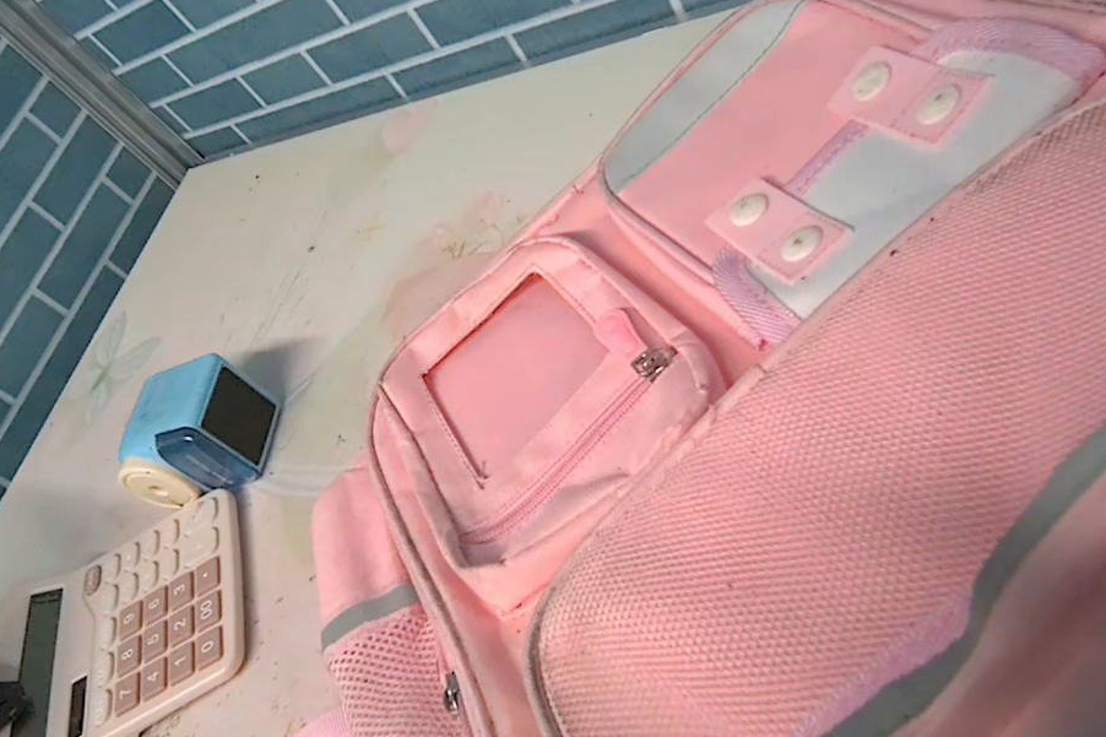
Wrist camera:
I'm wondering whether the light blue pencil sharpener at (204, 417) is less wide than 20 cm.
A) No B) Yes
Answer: B
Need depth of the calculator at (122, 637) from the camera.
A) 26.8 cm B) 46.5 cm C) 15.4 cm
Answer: B
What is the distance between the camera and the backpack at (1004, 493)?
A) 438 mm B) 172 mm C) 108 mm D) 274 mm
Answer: B
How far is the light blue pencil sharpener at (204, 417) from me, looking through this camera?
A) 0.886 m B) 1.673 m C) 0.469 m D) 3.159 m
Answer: C
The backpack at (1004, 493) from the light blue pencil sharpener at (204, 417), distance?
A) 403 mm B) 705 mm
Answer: A
